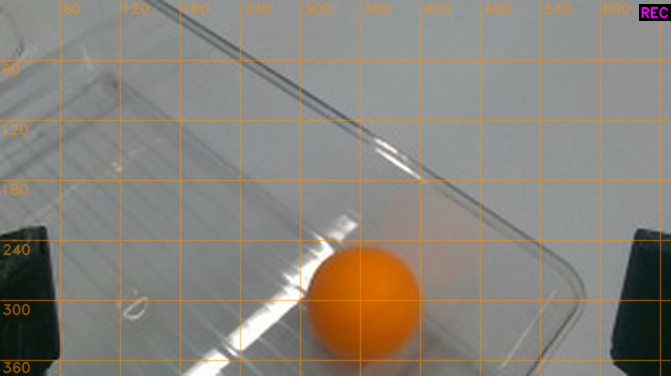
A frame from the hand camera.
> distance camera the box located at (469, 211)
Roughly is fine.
248 mm
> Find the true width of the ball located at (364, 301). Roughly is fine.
38 mm
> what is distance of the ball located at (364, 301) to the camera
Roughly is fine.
185 mm
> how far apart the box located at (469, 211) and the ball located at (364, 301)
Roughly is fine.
89 mm
